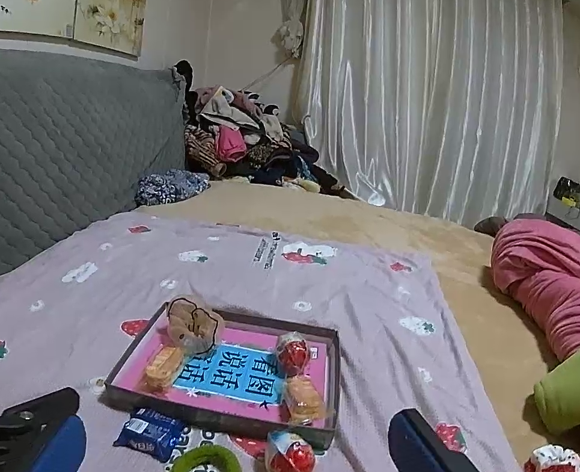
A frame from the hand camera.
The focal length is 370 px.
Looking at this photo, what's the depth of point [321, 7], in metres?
The camera is 2.39 m from point [321, 7].
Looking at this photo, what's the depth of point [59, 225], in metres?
The camera is 0.93 m from point [59, 225].
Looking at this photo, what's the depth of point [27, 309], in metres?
The camera is 0.54 m from point [27, 309].
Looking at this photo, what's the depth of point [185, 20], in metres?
The camera is 2.19 m from point [185, 20].
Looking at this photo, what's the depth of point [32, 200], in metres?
The camera is 0.82 m from point [32, 200].
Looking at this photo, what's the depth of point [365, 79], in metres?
The camera is 2.48 m from point [365, 79].
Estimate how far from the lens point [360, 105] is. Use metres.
It's about 2.53 m away.
